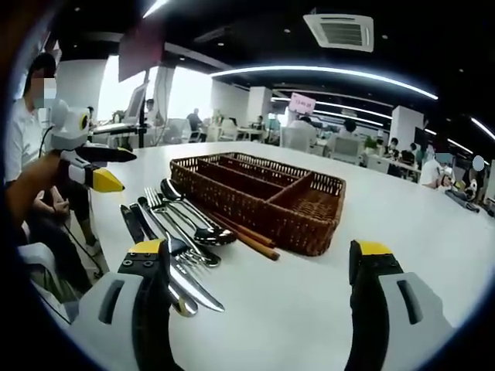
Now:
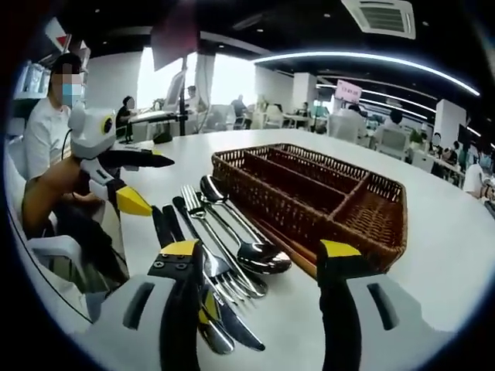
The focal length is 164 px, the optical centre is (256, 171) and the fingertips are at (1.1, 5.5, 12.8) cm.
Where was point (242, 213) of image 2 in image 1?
[196, 208]
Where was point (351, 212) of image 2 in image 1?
[294, 204]
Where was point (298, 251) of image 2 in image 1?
[244, 232]
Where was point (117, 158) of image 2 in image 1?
[89, 153]
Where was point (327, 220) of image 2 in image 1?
[263, 203]
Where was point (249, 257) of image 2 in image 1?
[203, 237]
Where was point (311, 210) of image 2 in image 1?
[250, 197]
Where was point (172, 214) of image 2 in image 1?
[138, 210]
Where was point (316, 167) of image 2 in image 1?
[262, 170]
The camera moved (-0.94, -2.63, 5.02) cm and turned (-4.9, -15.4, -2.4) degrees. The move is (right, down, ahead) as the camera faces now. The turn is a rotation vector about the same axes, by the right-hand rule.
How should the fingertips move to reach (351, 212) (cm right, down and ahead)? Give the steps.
Match in image 1: (294, 204)
Lens distortion: too large to triangulate
Depth by eye: about 24.1 cm
Right of the camera: about 16.3 cm
Down from the camera: about 6.9 cm
Offset = (right, down, depth) - fingertips = (16.3, 6.9, 24.1) - (1.1, 5.5, 12.8) = (15.2, 1.4, 11.3) cm
Between the fingers? no
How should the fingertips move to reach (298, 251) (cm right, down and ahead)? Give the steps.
Match in image 1: (244, 232)
Lens distortion: too large to triangulate
Depth by eye: about 16.9 cm
Right of the camera: about 4.9 cm
Down from the camera: about 9.2 cm
Offset = (right, down, depth) - fingertips = (4.9, 9.2, 16.9) - (1.1, 5.5, 12.8) = (3.8, 3.7, 4.1) cm
Between the fingers? no
